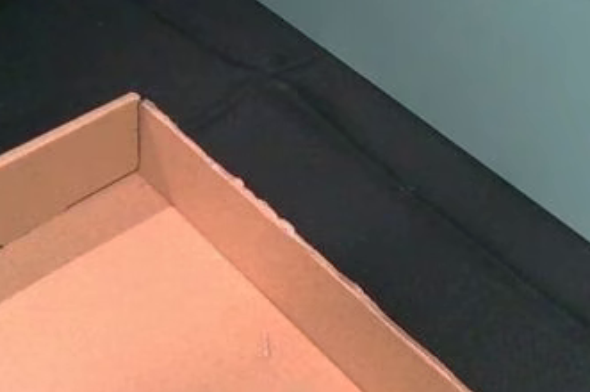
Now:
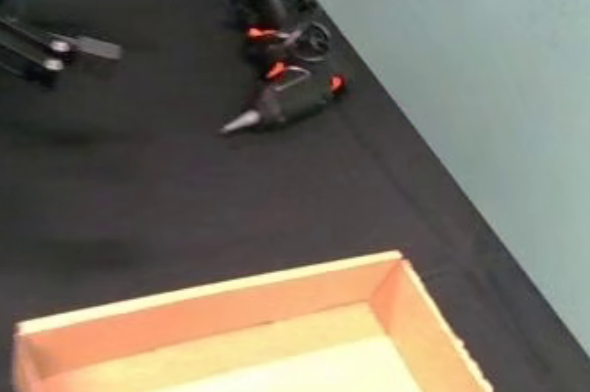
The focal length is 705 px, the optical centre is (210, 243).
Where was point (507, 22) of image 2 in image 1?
out of view
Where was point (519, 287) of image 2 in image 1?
[342, 87]
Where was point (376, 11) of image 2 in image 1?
out of view
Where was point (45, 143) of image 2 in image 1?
out of view
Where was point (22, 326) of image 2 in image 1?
out of view
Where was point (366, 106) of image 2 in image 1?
out of view
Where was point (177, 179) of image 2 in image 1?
out of view
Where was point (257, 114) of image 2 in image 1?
out of view
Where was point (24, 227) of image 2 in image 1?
out of view
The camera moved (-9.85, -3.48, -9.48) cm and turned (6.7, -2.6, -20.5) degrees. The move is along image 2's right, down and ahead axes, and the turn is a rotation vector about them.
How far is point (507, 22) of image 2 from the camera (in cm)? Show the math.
In image 1: out of view, so can't triangulate
Estimated depth ≈ 74.2 cm
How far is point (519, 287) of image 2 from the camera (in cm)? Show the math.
In image 1: (342, 87)
Lens distortion: small
Corrected for the turn = (342, 87) rotated by (-6.7, 2.6, 20.5) degrees = (404, 230)
Disparity in x = 404 - 519 = -115 px
Pixels from centre = 404 - 210 = 194 px
Depth = (focal length * move right - pixels from centre * move ahead) / disparity = (705 * (-9.85) - 194 * (-9.48)) / (-115) = (-6944.25 - (-1839.12)) / (-115) = -5105.13 / (-115) = 44.4 cm
